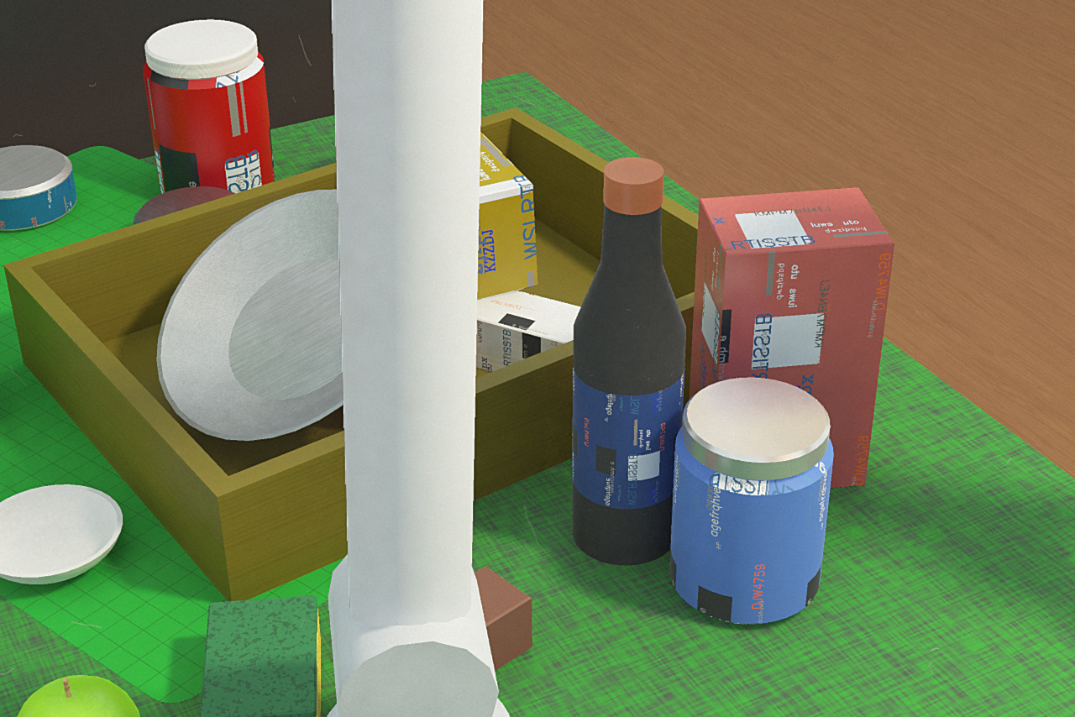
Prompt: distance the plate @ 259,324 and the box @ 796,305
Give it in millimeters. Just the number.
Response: 349

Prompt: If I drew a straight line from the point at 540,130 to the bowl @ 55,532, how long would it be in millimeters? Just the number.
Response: 474

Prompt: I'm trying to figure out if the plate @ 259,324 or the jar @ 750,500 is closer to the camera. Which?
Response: jar

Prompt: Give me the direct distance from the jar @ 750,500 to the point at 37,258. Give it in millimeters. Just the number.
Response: 509

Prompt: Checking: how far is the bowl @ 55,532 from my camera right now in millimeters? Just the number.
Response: 982

